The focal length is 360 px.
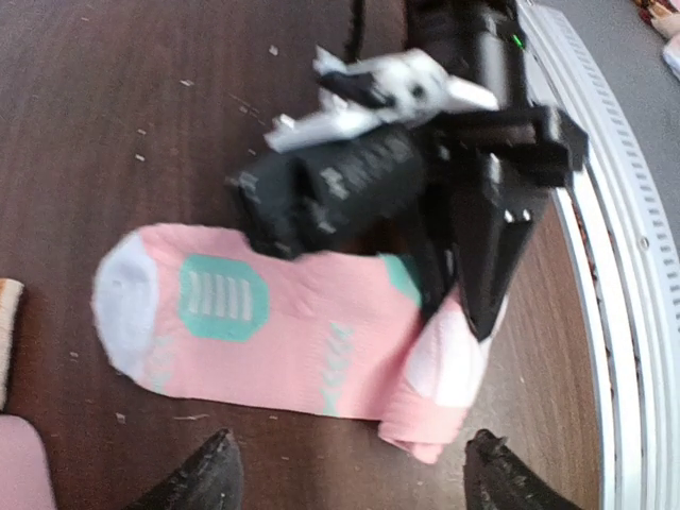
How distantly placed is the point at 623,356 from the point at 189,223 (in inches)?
11.59

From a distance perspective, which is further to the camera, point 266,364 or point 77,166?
point 77,166

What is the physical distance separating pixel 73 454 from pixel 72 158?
0.650 feet

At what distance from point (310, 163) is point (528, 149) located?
3.09 inches

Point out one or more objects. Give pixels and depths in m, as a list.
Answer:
- pink sock (298, 329): 0.176 m

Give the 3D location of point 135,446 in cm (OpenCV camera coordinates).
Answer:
(-11.8, 10.0, 15.6)

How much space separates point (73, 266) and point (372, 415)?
0.20m

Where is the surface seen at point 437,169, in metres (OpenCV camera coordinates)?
(0.035, -0.038, 0.136)

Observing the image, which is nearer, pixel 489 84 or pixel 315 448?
pixel 489 84

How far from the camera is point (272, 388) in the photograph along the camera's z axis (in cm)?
17.1

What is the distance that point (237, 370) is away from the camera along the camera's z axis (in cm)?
17.1

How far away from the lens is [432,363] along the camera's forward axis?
0.16 m

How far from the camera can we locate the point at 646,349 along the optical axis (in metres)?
0.19

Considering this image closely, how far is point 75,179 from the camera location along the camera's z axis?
0.19 metres

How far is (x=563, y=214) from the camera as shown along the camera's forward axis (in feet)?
0.71

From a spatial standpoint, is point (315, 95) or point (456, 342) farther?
point (315, 95)

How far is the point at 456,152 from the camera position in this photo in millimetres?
128

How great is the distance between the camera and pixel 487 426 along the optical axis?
17.6 centimetres
